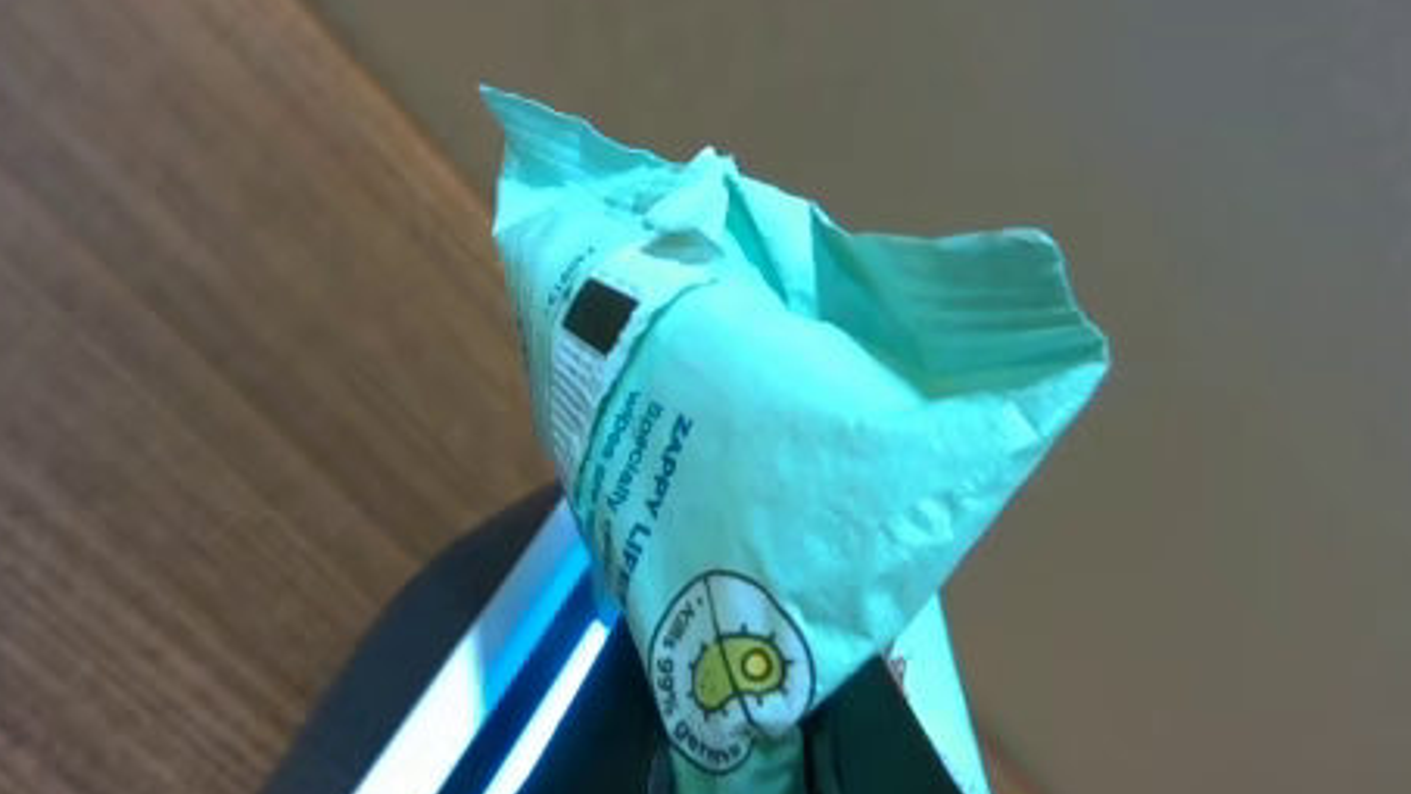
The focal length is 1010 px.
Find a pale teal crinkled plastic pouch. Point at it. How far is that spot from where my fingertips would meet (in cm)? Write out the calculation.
Where the fingertips would meet: at (741, 642), depth: about 9.5 cm
Pale teal crinkled plastic pouch: at (811, 384), depth: about 7.7 cm
Forward = object depth - fingertip depth = 7.7 - 9.5 = -1.8 cm
Right of the fingertips: about 0.5 cm
Down from the fingertips: about -2.6 cm
Total distance = sqrt(forward^2 + right^2 + down^2) = sqrt((-1.8)^2 + 0.5^2 + (-2.6)^2) = 3.2 cm
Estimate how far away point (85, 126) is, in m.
0.217
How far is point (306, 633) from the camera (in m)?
0.201
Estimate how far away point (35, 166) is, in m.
0.205
